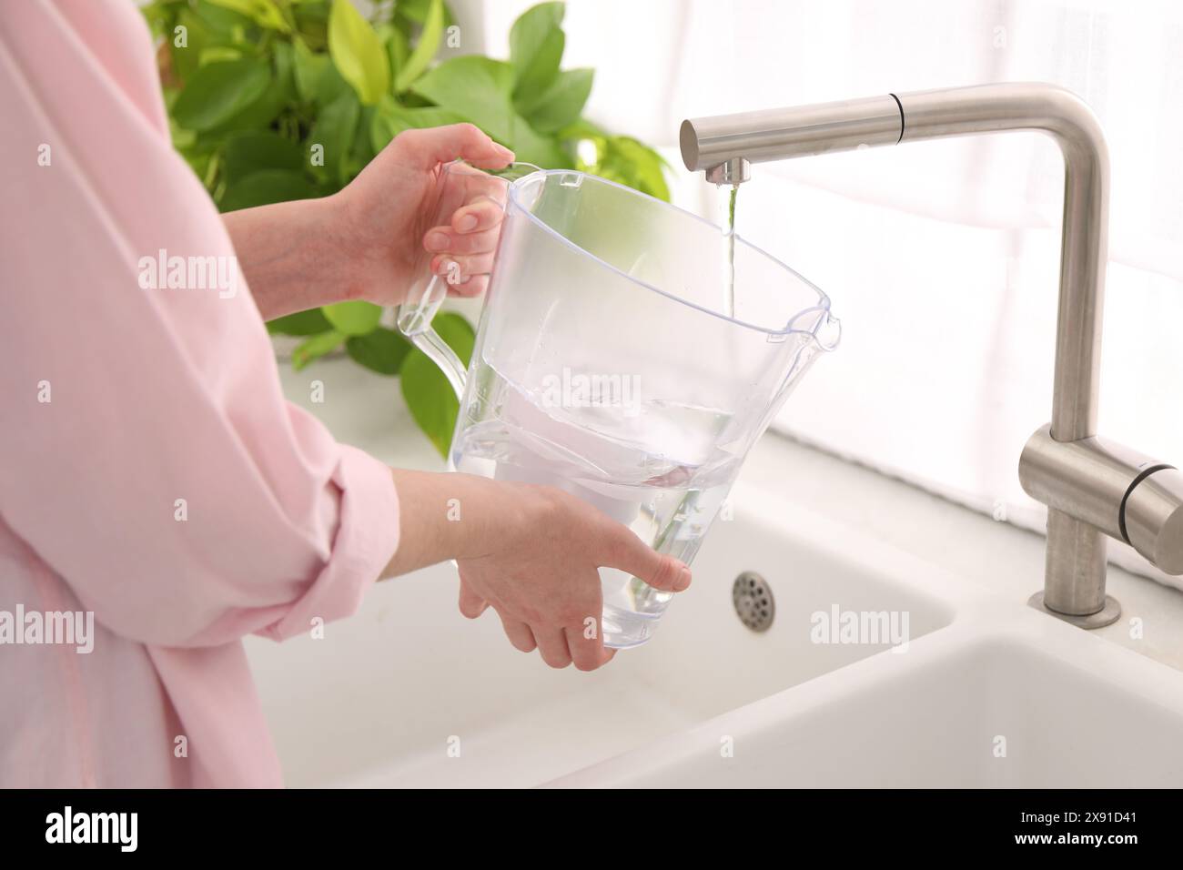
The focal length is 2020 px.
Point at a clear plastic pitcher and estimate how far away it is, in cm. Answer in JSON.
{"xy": [619, 359], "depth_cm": 96.1}
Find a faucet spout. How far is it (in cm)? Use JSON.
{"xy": [942, 125], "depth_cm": 107.0}
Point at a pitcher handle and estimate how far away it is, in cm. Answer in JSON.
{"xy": [438, 283], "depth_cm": 113.5}
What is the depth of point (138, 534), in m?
0.847
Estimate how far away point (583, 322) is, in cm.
97.0
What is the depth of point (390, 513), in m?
0.914
